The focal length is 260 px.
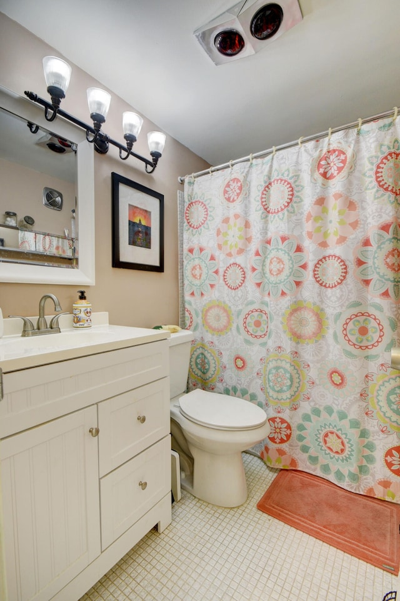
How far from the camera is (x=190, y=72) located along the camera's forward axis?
1381 millimetres

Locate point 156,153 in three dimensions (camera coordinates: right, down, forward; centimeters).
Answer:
(-26, -90, 160)

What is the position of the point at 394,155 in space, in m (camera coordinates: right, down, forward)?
(0.95, -0.71, 1.28)

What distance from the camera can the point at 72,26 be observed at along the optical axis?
114 centimetres

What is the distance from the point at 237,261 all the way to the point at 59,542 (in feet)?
5.01

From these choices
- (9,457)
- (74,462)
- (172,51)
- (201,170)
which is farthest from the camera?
(201,170)

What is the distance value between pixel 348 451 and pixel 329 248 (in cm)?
110

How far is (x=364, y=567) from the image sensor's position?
1.03 m

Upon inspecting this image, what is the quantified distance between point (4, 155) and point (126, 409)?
115 cm

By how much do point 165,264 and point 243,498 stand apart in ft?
4.82

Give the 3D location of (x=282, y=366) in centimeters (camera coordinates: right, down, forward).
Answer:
(49, 40, 158)

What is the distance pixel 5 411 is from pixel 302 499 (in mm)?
1447

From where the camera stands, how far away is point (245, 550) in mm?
1105

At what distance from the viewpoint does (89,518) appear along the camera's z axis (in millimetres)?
866

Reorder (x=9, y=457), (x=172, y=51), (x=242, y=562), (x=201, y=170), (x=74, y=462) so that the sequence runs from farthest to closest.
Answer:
(x=201, y=170) → (x=172, y=51) → (x=242, y=562) → (x=74, y=462) → (x=9, y=457)

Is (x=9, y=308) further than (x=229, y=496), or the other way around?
(x=229, y=496)

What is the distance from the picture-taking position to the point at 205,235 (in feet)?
6.16

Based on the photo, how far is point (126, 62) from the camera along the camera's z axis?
132 cm

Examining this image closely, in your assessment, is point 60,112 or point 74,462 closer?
point 74,462

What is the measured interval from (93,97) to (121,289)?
37.4 inches

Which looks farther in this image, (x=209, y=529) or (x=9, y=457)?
(x=209, y=529)

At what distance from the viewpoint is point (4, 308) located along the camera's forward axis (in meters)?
1.11

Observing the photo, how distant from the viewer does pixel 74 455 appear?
0.83m
